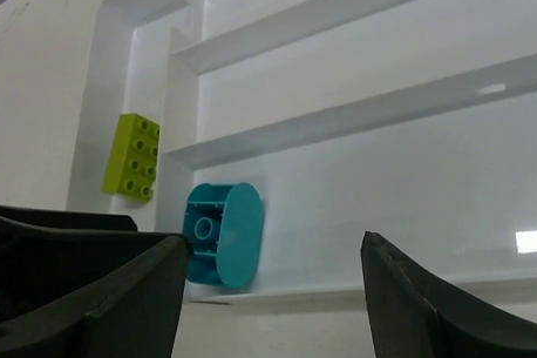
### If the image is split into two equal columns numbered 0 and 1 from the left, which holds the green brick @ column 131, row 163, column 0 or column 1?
column 0

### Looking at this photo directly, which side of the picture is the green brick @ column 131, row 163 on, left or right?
left

